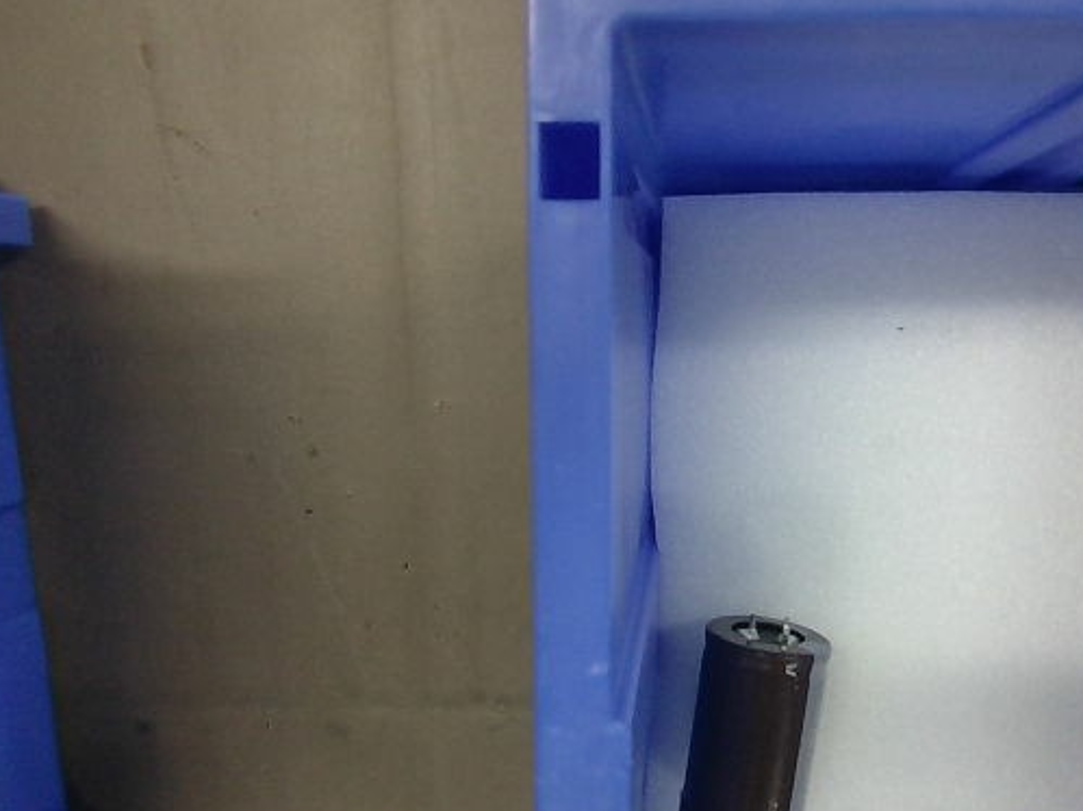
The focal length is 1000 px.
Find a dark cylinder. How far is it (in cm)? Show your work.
Pixel: (762, 664)
Endpoints: (693, 728), (811, 748)
Apparent span = √((811 − 693)² + (748 − 728)²) = 120 px
True span ≈ 2.7 cm
Distance = focal length × true span / apparent span = 1000 × 2.7 / 120 = 22.5 cm
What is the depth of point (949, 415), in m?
0.24
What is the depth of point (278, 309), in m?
0.28
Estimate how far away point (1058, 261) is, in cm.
23.3
